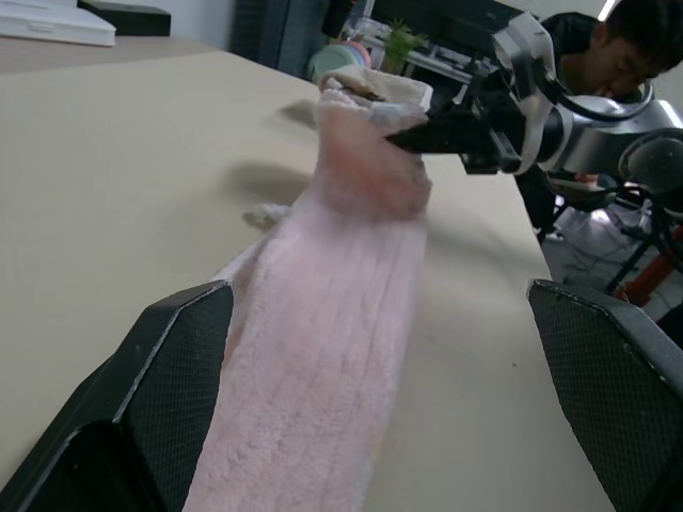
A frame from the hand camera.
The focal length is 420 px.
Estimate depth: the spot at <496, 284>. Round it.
approx. 0.36 m

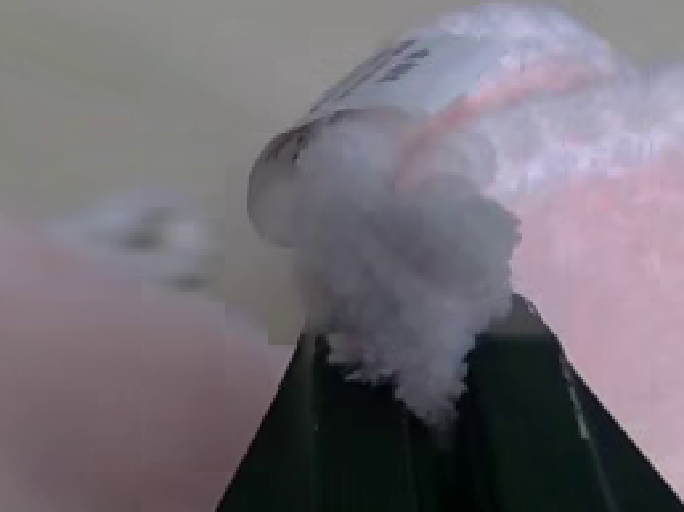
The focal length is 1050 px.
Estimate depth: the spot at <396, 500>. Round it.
approx. 0.06 m

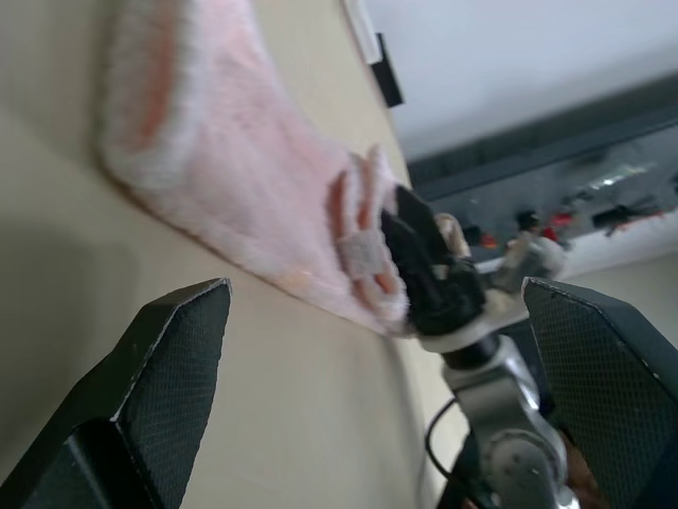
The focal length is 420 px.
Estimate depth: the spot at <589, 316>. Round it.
approx. 0.08 m

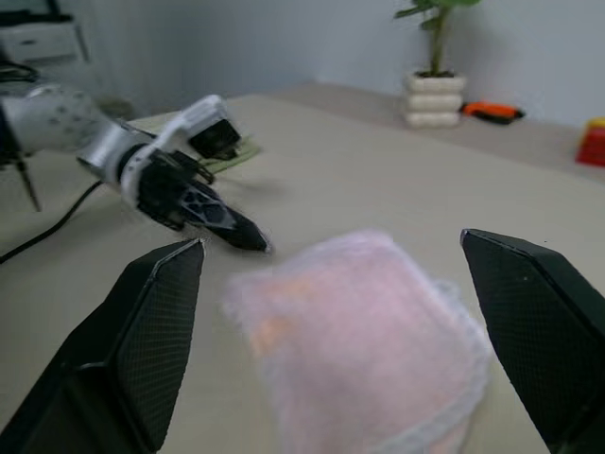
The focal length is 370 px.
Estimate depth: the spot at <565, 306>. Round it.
approx. 0.06 m

